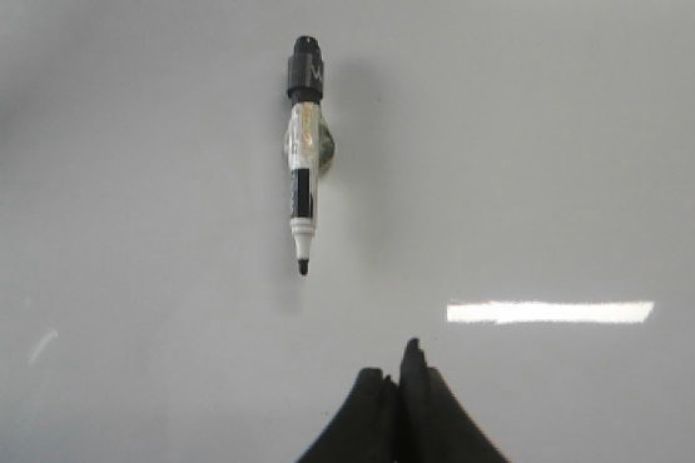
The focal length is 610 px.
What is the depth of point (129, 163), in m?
0.373
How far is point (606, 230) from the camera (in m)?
0.361
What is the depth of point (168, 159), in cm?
37.3
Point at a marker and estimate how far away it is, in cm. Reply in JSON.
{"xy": [309, 144], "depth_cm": 34.8}
